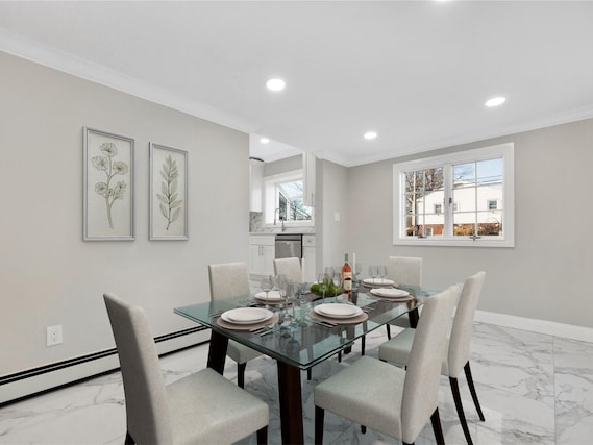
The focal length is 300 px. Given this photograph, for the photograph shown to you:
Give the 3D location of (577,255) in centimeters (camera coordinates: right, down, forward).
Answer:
(282, 34, 306)

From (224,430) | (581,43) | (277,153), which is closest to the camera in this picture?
(224,430)

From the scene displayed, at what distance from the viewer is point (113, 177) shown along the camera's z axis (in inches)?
90.3

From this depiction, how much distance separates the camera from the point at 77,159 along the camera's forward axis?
212 cm

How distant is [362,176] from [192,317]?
148 inches

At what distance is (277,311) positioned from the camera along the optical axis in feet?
5.47

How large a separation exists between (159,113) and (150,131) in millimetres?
203

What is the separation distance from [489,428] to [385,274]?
1039 millimetres

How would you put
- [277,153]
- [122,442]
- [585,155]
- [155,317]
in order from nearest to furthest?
[122,442]
[155,317]
[585,155]
[277,153]

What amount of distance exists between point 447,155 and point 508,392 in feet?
9.12

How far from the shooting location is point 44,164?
77.6 inches

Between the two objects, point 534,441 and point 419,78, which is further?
point 419,78

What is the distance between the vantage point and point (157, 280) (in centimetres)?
257

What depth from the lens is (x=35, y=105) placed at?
195 cm

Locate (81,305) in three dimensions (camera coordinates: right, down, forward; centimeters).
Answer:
(-157, 61, 213)

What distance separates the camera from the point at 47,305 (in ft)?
6.46

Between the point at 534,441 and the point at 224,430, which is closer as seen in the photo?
the point at 224,430

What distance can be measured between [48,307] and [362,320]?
2.07 m

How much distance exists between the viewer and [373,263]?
455 centimetres

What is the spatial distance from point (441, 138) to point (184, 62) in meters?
3.12

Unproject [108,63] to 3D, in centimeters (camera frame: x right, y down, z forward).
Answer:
(-137, -116, 213)

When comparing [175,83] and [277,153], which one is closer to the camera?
[175,83]

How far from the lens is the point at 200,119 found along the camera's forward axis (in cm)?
290
